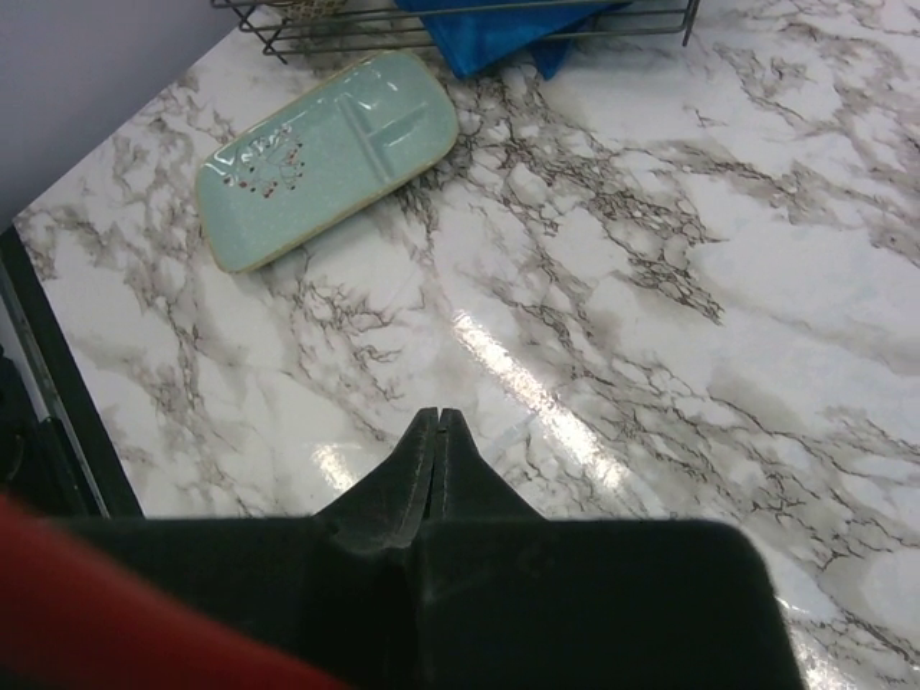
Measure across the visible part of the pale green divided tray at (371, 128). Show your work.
True span ≈ 21.9 cm
Edges: (205, 228), (440, 87)
Apparent span = sqrt((440 - 205)^2 + (228 - 87)^2) = 274 px
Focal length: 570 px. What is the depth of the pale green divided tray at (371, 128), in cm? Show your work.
Depth = focal length * true span / apparent span = 570 * 21.9 / 274 = 45.6 cm
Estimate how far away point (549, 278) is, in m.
0.38
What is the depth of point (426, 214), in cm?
42.7
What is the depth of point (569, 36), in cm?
40.0
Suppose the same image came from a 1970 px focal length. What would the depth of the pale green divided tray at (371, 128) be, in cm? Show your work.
Depth = focal length * true span / apparent span = 1970 * 21.9 / 274 = 157.5 cm
